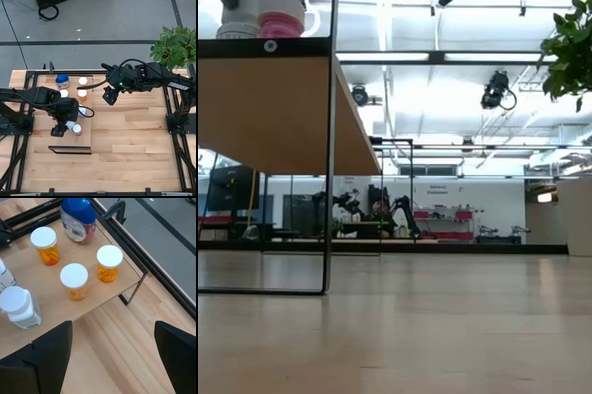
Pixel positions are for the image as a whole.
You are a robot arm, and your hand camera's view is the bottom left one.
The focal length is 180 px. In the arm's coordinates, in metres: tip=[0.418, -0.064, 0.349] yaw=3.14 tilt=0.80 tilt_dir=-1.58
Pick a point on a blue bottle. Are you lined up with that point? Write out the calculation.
Blue bottle: pixel (77, 217)
Where the gripper would land if it went straight down: (102, 366)
Offset right in the image ≈ -0.049 m
Offset up in the image ≈ 0.239 m
Image right, in the arm's axes = (cos(yaw), sin(yaw)) = (cos(3.14), sin(3.14)) = (-1.000, 0.002)
Image up, in the arm's axes = (-sin(yaw), cos(yaw)) = (-0.002, -1.000)
Move = offset right × image right + offset up × image up = -0.049 × (-1.000, 0.002) + 0.239 × (-0.002, -1.000) = (0.049, -0.239) m
New position = tip + move = (0.418, -0.064) + (0.049, -0.239) = (0.467, -0.303) m
Length of the move = √(0.049² + (-0.239)²) = 0.244 m
Lined up (within 0.02 m)? 0.244 ≥ 0.02, so no
